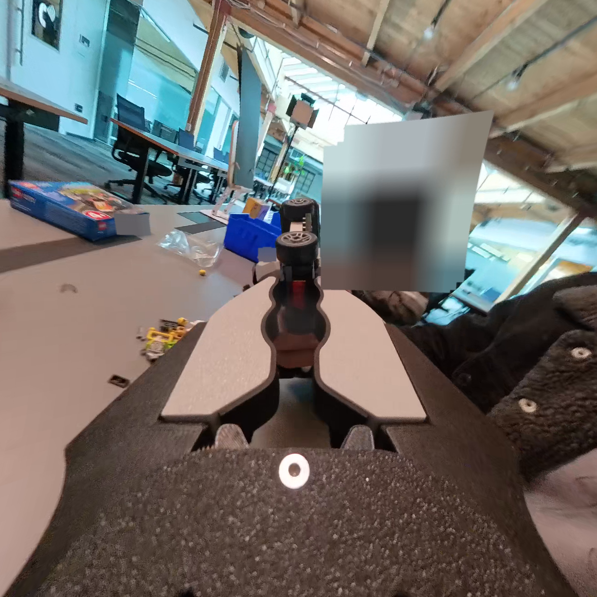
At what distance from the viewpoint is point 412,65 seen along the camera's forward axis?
13.093ft

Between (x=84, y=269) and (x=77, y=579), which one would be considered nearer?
(x=77, y=579)

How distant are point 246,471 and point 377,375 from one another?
0.141 ft

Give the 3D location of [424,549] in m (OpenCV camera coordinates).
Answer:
(0.020, 0.040, 0.040)

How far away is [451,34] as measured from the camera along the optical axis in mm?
3149

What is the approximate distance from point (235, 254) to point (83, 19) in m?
6.355

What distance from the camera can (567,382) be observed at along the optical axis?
237 mm

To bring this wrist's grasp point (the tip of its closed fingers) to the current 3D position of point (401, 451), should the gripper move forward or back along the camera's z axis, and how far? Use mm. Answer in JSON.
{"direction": "back", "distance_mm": 87}

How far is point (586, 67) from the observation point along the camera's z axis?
273.0 cm

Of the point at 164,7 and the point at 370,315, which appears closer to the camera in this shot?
the point at 370,315

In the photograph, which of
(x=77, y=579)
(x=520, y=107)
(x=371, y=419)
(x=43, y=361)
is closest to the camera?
(x=77, y=579)

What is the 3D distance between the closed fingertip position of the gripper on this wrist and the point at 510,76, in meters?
5.109

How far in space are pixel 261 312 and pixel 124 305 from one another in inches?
12.90

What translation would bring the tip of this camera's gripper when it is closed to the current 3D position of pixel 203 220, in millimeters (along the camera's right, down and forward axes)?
(-366, -291, 822)

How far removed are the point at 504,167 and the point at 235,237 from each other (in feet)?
18.878

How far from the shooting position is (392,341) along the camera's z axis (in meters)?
0.086

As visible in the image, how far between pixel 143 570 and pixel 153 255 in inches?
21.67

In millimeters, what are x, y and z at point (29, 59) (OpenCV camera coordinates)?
(-3894, -3457, 3628)

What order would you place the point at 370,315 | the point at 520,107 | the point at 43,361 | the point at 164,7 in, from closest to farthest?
the point at 370,315 < the point at 43,361 < the point at 520,107 < the point at 164,7

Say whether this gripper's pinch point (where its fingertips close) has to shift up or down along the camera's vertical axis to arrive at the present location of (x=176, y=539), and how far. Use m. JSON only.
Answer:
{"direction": "down", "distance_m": 0.048}

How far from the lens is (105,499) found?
4.8 centimetres

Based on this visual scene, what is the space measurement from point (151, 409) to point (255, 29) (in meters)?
6.074

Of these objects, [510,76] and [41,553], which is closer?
[41,553]

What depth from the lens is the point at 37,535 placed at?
0.143 m

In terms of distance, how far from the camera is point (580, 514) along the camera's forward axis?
7.97 inches

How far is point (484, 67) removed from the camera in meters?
3.359

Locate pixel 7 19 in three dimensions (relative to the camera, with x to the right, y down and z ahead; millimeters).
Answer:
(-3787, -3629, 3261)
